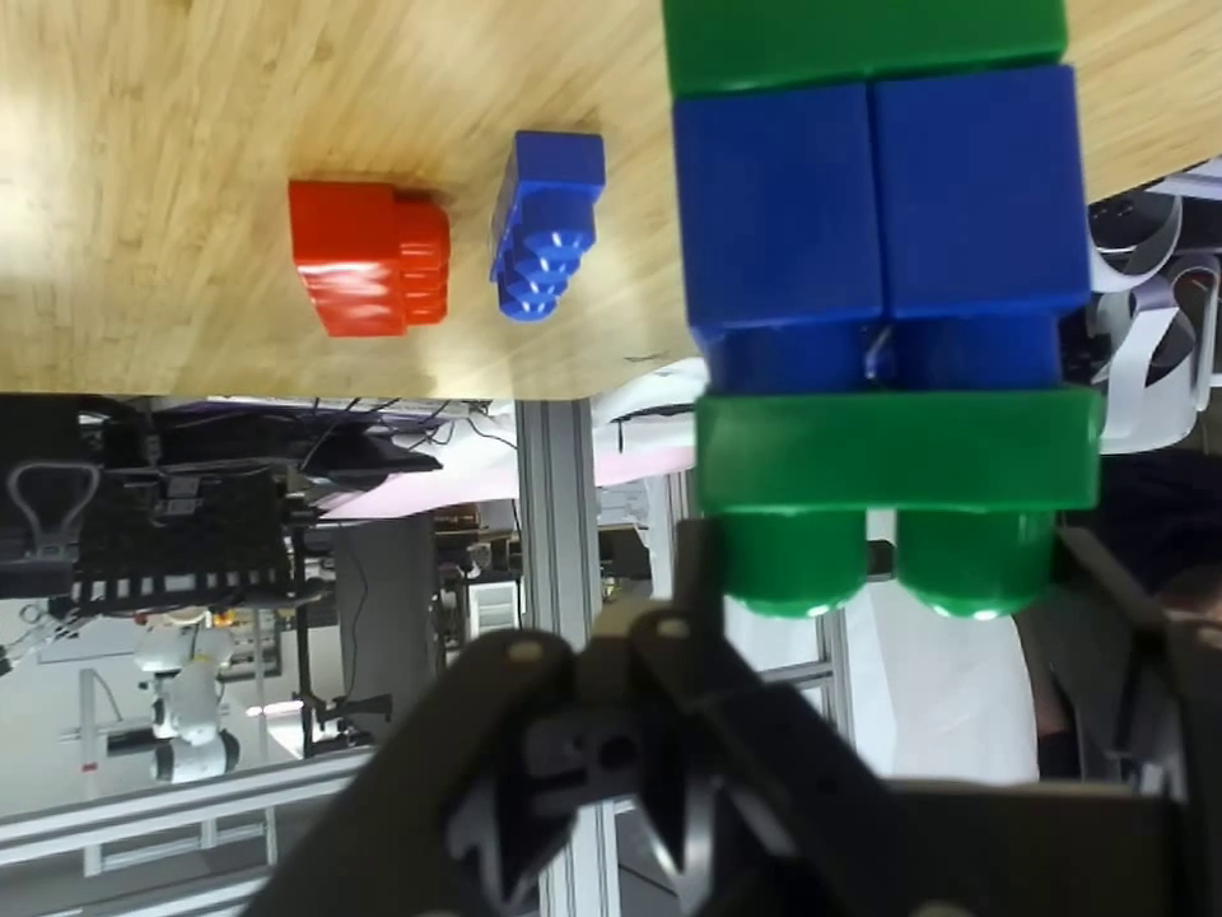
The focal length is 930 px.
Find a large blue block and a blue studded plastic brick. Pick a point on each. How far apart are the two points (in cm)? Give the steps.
Large blue block: at (982, 189), depth ≈ 14.1 cm
Blue studded plastic brick: at (772, 148), depth ≈ 14.3 cm
Offset across the image ≈ 3.2 cm
Depth offset = 14.3 - 14.1 = 0.2 cm
Straight-line distance = √(offset across the image² + depth offset²) = √(3.2² + 0.2²) = 3.2 cm
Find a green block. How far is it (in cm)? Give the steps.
Position in the image: (744, 42)
Edge pixels: (667, 49), (1063, 49)
Size in pixels = 1063 - 667 = 396 px
Physical size ≈ 5.9 cm
Depth = focal length · physical size / size in pixels = 930 · 5.9 / 396 = 13.9 cm
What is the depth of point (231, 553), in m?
1.606
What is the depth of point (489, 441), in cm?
129.6
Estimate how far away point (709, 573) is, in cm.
14.1
